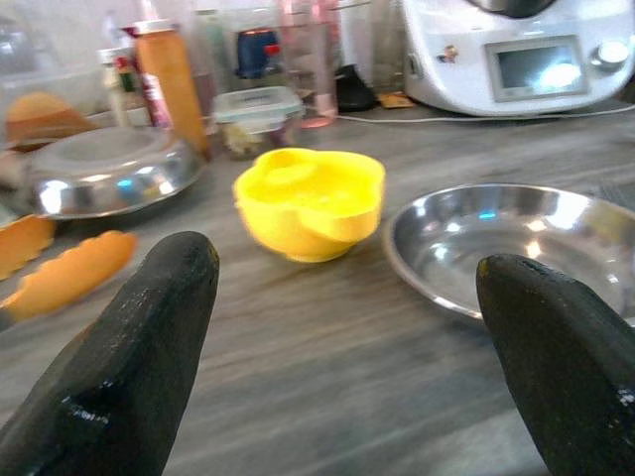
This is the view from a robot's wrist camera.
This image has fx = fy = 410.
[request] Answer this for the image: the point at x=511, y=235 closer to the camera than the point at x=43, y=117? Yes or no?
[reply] yes
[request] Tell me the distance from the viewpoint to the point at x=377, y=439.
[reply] The photo places the point at x=377, y=439 at a depth of 17.0 cm.
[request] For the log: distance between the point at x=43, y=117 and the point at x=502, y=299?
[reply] The estimated distance from the point at x=502, y=299 to the point at x=43, y=117 is 55.4 cm.
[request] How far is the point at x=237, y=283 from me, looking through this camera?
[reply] Measured from the camera, the point at x=237, y=283 is 27.6 cm away.
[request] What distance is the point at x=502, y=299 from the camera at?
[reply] From the look of it, the point at x=502, y=299 is 9.0 cm from the camera.
